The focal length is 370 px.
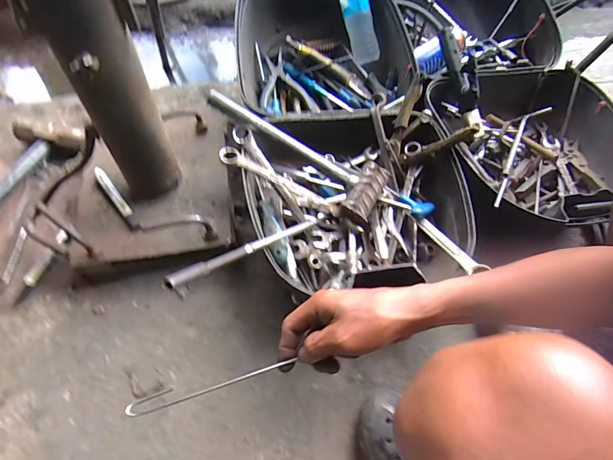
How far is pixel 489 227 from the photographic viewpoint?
0.534 metres

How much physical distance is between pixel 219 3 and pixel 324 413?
1296 mm

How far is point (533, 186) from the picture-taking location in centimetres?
71.2

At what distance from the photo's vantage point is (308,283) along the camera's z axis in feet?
2.053

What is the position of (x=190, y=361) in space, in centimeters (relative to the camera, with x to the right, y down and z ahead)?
(-17.4, 20.0, 58.1)

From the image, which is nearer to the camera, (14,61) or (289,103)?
(289,103)

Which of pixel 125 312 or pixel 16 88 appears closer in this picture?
pixel 125 312

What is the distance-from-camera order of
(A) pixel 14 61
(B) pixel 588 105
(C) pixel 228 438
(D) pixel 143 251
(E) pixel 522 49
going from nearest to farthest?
1. (C) pixel 228 438
2. (D) pixel 143 251
3. (B) pixel 588 105
4. (E) pixel 522 49
5. (A) pixel 14 61

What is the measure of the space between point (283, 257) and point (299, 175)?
0.180 m

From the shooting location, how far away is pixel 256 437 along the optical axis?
52.7 cm

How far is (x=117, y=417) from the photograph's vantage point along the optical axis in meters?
0.543

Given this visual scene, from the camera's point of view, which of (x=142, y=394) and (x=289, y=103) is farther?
(x=289, y=103)

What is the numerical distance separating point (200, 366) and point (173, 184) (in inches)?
12.09

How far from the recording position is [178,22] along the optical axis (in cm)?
130.9

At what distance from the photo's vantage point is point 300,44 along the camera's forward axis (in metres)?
0.803

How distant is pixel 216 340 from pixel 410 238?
0.373 m

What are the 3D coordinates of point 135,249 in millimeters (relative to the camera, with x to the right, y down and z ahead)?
(-269, 32, 620)

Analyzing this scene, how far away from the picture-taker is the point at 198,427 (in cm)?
53.6

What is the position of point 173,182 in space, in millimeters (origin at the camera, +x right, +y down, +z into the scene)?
(-227, -82, 664)

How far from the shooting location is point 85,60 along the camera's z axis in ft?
1.474

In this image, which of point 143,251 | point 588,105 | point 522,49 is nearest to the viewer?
point 143,251

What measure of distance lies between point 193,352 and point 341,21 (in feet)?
2.458

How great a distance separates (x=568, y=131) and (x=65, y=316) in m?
1.131
